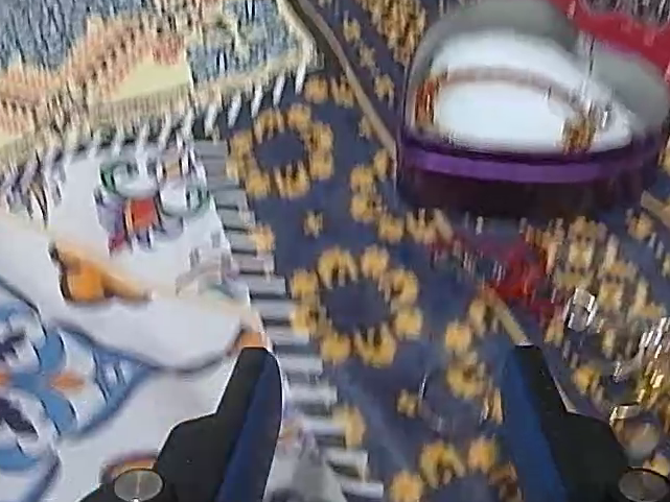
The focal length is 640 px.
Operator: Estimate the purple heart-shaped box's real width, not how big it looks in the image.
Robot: about 0.094 m
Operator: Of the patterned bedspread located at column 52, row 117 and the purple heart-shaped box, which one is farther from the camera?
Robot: the patterned bedspread
